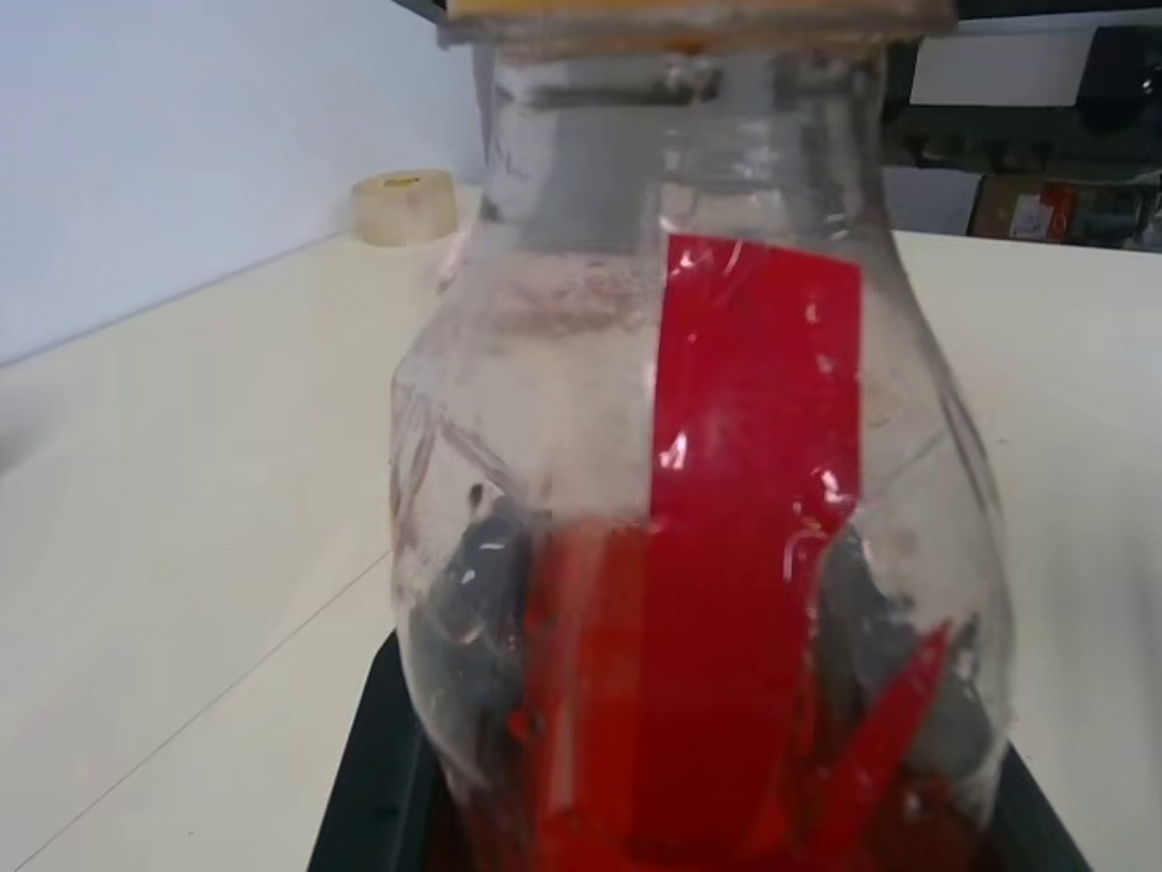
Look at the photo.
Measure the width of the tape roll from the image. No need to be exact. 102 millimetres
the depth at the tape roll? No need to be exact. Around 686 millimetres.
